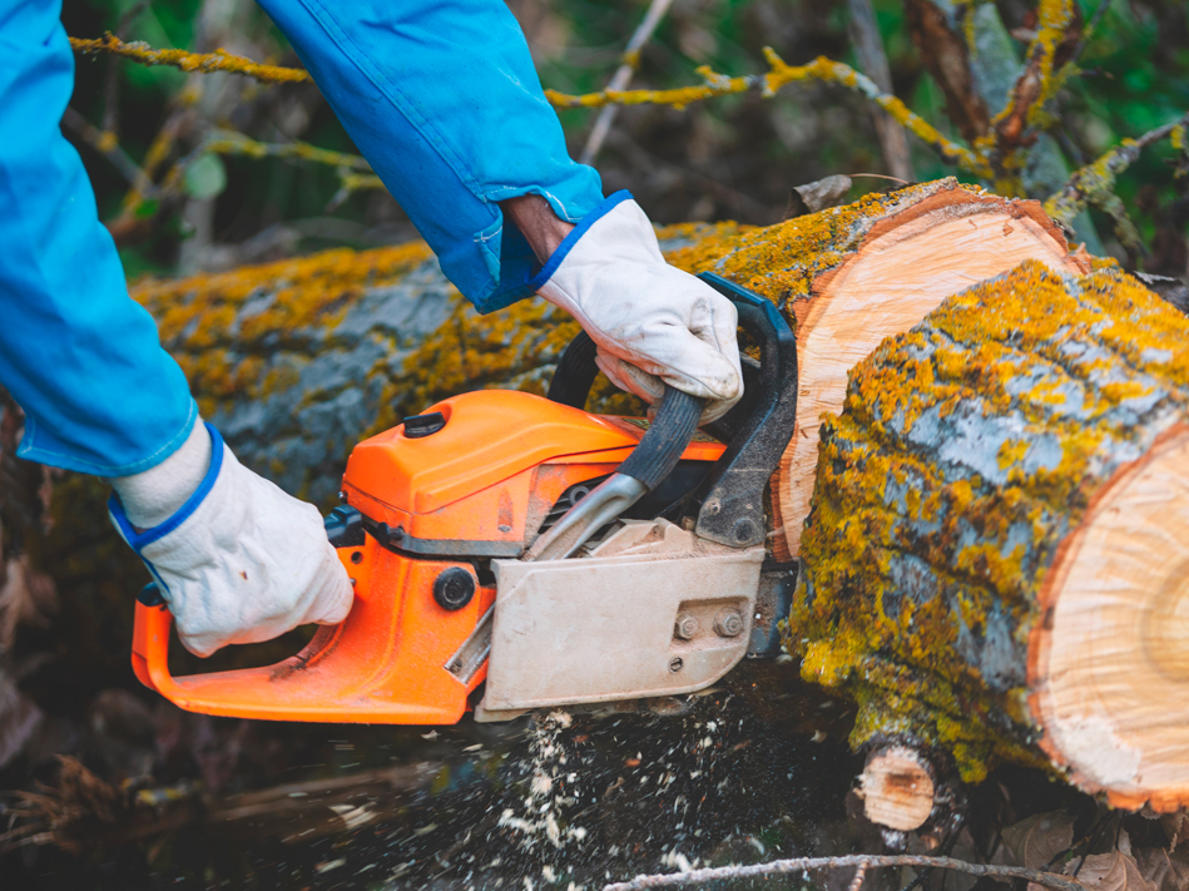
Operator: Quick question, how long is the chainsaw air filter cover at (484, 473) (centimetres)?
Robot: roughly 23.6 cm
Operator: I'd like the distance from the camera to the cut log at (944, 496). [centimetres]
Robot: roughly 63.8 cm
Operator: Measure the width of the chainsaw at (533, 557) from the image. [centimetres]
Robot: roughly 21.2 cm
